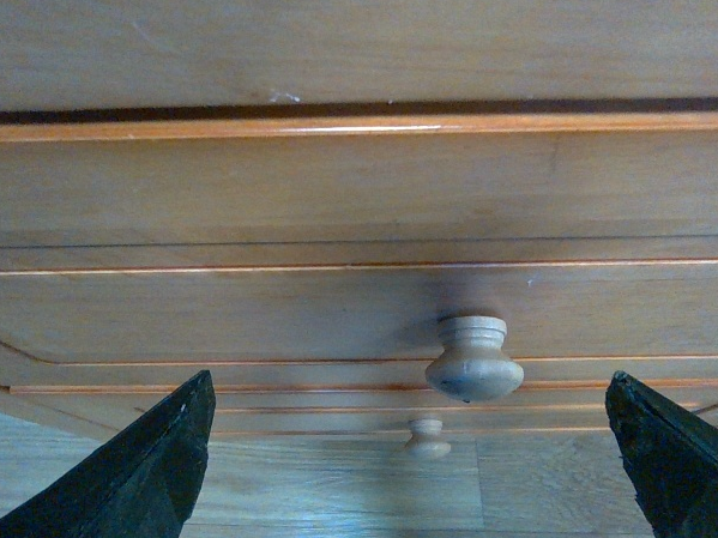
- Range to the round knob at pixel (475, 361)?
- Approximately 4.1 in.
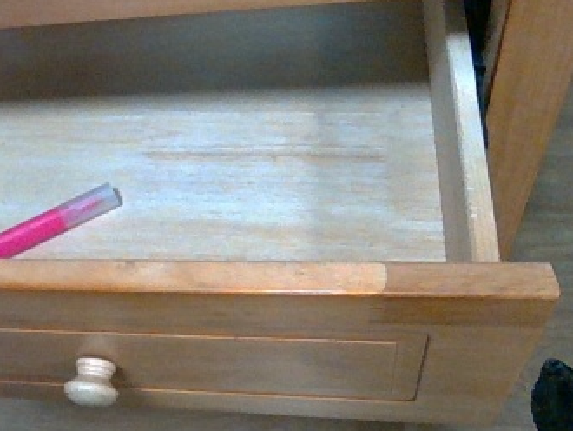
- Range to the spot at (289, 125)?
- Approximately 16.9 in.
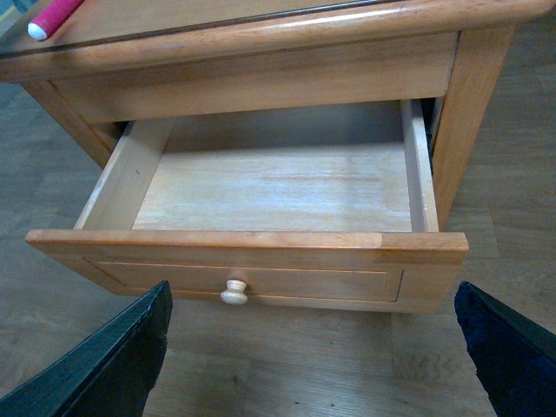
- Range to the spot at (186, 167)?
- Approximately 18.6 in.
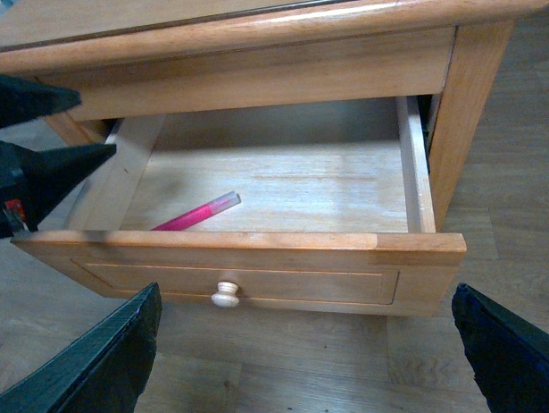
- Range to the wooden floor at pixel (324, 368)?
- Approximately 22.6 in.
